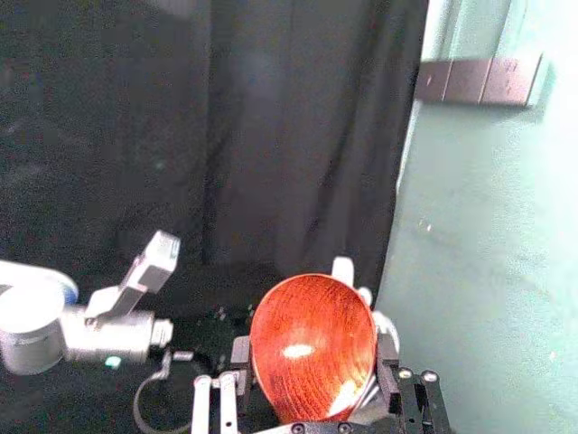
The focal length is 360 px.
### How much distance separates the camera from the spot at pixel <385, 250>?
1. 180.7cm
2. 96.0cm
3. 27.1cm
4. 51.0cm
2. 96.0cm

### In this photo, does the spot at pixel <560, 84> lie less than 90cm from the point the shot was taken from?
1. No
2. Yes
2. Yes

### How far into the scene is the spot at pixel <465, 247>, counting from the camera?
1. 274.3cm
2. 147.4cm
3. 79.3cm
3. 79.3cm

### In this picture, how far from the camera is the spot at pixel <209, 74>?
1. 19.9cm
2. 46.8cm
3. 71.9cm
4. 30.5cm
3. 71.9cm

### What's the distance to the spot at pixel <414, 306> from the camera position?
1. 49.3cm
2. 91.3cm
2. 91.3cm

